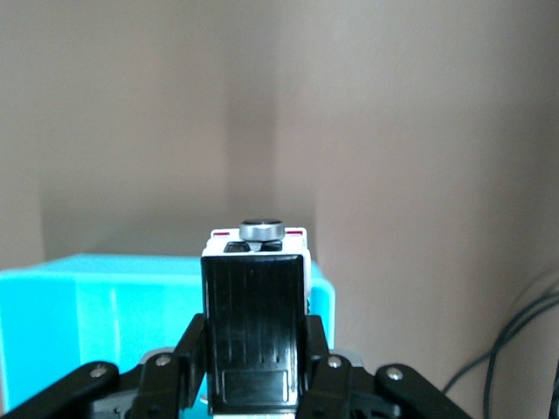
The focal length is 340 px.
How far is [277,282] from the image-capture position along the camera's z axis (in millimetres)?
147

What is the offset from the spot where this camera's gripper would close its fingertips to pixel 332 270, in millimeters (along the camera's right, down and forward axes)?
(71, 11, 237)

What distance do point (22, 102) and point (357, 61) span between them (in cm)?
39.1

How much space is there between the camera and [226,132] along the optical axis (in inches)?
15.19

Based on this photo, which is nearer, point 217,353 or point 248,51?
point 217,353

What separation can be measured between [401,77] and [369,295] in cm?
25.1

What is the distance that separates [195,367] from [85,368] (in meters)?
0.038

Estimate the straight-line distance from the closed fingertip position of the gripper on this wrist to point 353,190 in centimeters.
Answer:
25.6

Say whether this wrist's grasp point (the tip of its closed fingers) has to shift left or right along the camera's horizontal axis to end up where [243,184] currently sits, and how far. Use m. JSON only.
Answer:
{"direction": "left", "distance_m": 0.034}

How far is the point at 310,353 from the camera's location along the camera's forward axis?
12.4cm

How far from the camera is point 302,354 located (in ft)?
0.484

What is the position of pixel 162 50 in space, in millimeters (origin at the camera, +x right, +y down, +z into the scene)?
(-134, -181, 377)

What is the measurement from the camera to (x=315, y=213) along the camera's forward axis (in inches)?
15.47

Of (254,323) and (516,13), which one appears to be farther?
(516,13)

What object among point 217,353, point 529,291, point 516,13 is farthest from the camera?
point 529,291

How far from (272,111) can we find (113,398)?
1.074 feet

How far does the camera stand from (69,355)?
0.406 m

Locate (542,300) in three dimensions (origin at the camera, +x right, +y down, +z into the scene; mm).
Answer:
(306, 105, 392)

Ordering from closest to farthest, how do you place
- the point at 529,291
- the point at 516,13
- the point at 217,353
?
1. the point at 217,353
2. the point at 516,13
3. the point at 529,291

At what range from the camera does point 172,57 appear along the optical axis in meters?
0.378

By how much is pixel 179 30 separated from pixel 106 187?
0.199 meters

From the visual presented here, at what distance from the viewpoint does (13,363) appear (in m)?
0.331

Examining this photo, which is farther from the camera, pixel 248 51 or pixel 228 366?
pixel 248 51

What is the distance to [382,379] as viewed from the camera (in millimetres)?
105

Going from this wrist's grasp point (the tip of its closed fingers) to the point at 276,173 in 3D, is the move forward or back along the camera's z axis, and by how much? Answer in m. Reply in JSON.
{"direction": "forward", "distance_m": 0.225}

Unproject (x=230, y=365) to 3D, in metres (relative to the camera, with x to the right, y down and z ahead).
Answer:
(-0.022, 0.067, 0.147)

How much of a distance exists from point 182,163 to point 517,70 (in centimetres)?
38.4
